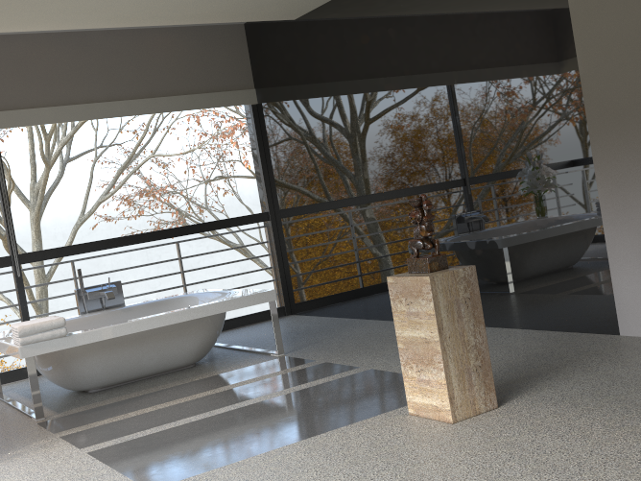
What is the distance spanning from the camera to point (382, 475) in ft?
11.3

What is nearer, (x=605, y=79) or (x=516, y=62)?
(x=605, y=79)

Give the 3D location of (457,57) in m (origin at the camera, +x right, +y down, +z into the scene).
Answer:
(0.97, -1.31, 6.11)

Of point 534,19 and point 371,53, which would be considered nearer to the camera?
point 534,19

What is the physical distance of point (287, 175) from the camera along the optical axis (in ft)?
27.4

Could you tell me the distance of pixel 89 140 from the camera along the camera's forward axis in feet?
30.8

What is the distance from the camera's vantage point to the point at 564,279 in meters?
5.64

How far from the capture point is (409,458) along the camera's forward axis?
3.60 meters

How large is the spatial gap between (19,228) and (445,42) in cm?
502

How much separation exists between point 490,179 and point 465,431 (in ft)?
8.50

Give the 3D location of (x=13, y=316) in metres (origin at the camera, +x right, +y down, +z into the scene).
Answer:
(-3.16, 0.78, 8.62)

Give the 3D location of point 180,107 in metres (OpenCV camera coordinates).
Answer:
(-1.35, -1.29, 8.14)

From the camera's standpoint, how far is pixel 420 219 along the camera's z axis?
4.13 metres

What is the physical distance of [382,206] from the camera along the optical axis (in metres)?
7.14

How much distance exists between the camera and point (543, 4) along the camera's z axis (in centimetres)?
540

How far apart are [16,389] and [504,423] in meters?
4.45

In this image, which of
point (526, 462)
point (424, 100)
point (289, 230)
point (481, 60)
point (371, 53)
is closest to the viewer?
point (526, 462)

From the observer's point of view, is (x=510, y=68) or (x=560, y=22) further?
(x=510, y=68)

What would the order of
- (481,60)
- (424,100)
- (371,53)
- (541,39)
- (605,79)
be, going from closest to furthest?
(605,79) → (541,39) → (481,60) → (424,100) → (371,53)

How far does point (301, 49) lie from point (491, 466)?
5190mm

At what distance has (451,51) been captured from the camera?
615cm

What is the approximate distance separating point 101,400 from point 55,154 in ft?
51.0

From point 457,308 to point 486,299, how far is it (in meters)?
2.30
